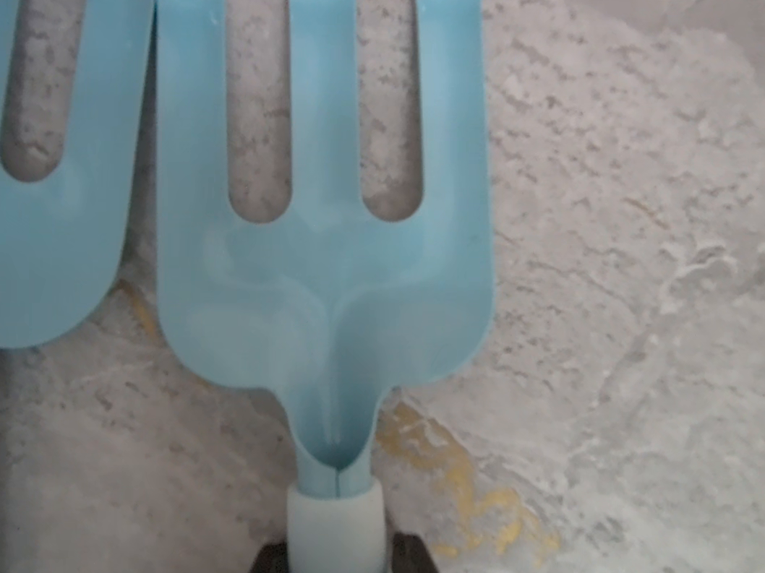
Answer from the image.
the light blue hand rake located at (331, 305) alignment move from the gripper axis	Left 0.2 cm, up 4.2 cm.
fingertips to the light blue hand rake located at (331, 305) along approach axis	2.0 cm.
